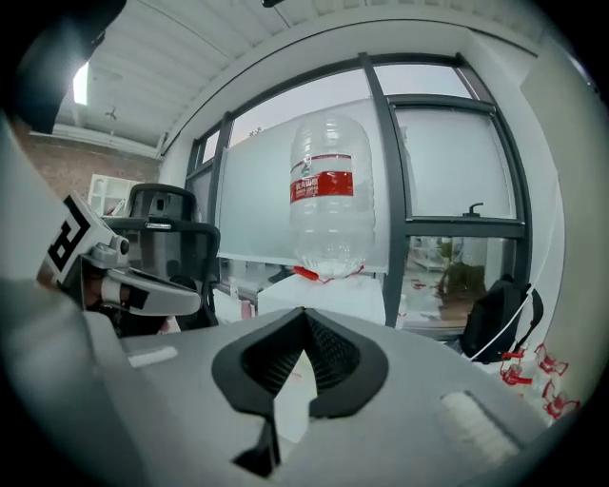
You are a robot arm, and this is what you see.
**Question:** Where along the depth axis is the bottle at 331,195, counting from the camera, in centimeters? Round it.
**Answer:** Roughly 29 cm

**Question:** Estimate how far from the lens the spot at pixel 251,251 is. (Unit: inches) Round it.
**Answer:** Roughly 46 in

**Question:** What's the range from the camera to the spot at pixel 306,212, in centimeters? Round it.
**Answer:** Roughly 33 cm

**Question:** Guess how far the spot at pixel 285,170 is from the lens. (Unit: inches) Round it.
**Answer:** Roughly 39 in

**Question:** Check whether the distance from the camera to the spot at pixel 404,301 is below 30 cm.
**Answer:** No

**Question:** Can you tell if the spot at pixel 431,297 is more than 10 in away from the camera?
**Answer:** Yes

